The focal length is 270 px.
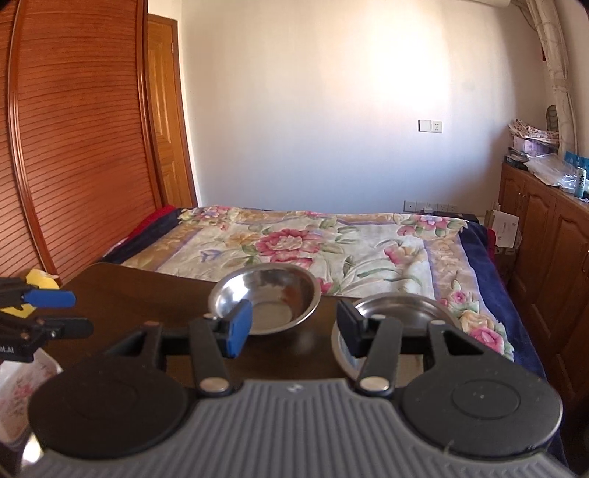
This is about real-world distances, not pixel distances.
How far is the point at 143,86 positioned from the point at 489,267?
67.64 inches

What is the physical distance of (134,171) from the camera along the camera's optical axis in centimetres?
110.2

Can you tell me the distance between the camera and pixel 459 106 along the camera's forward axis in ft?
4.80

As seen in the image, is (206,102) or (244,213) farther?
(206,102)

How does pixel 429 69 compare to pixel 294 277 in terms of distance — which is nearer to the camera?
pixel 294 277

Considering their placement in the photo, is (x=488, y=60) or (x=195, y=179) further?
(x=195, y=179)

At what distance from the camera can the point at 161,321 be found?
0.33 m

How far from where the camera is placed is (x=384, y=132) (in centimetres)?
172.2

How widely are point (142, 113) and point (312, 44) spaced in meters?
1.27

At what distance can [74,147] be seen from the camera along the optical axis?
0.75m

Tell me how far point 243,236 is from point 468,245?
0.96m

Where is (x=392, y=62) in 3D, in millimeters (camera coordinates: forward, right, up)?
(1483, 661, 1216)

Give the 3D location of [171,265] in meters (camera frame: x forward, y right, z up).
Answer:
(0.960, -0.474, -0.094)

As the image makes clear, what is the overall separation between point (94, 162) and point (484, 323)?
1.48m

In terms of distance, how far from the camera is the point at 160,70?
5.494 ft

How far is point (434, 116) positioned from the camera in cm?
156.0

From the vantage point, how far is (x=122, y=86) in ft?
2.99
